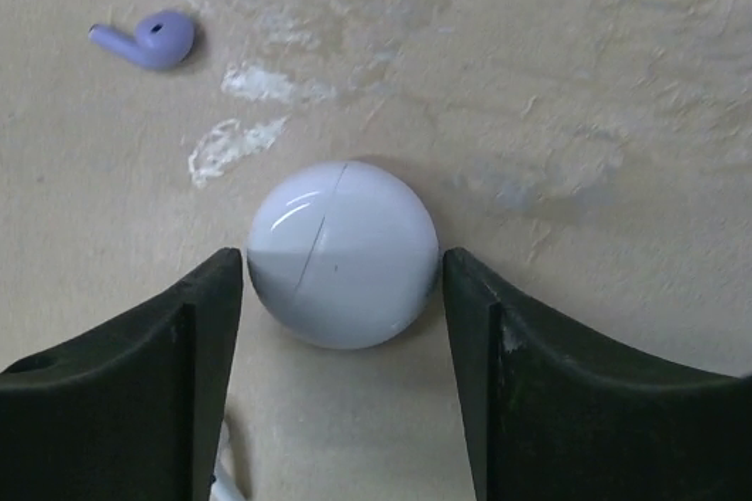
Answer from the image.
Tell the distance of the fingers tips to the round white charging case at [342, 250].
The round white charging case at [342, 250] is 1.3 cm away.

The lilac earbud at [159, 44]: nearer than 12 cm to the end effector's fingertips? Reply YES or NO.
YES

